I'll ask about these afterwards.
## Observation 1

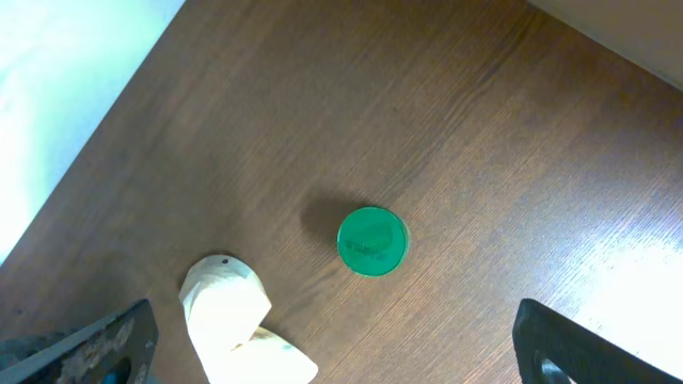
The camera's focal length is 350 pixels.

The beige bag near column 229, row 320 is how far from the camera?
It's roughly 387 mm from the lens.
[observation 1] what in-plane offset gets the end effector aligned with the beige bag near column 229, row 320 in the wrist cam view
Correction is 123 mm left and 222 mm down.
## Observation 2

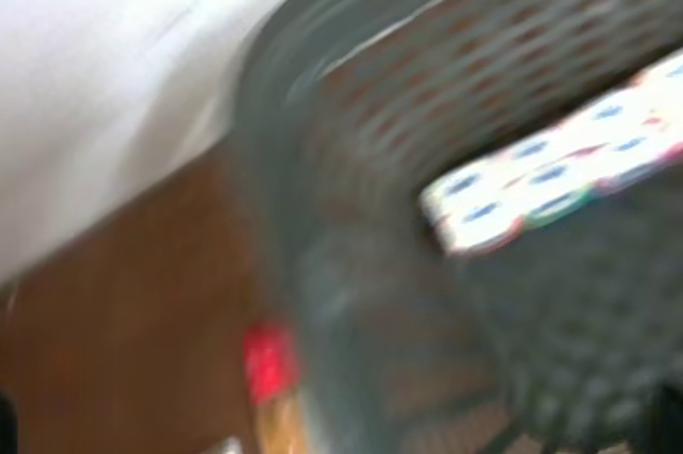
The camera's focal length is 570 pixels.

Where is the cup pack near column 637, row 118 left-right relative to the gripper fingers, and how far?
That's 195 mm right.
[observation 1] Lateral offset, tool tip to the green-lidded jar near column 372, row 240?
I'd say 31 mm right.
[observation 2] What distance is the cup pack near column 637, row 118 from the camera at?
Looks like 397 mm.
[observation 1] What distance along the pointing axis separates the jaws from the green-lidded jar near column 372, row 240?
Close to 207 mm.
